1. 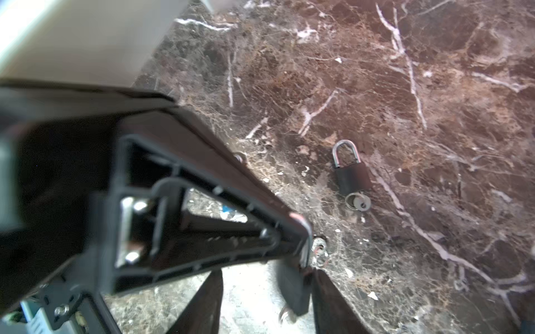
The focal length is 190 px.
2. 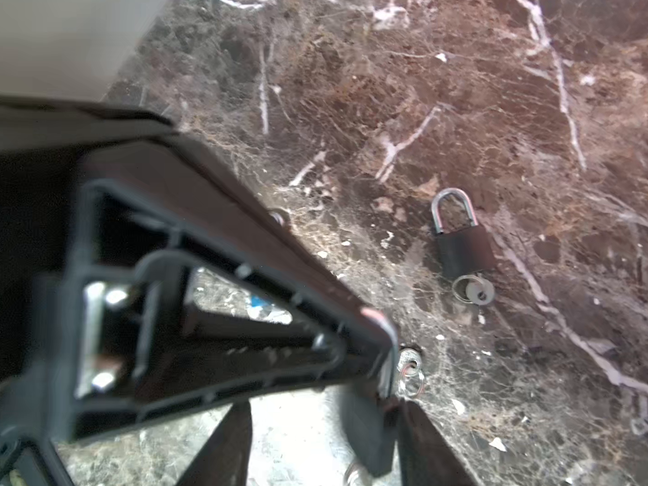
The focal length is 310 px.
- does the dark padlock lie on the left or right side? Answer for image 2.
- right
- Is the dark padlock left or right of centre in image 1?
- right
